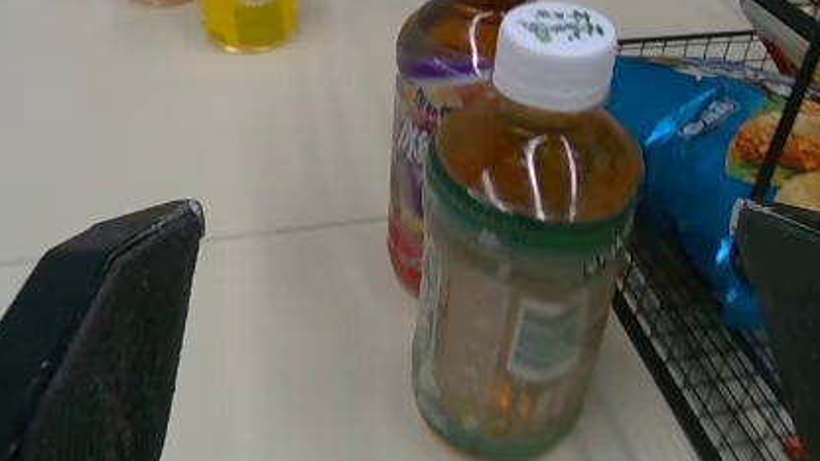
Depth reading at the green-capped bottle located at (531, 174)?
=> 201 mm
What's the grasp width for the green-capped bottle located at (531, 174)?
=> 55 mm
What's the grasp width for the white cap located at (556, 46)?
=> 29 mm
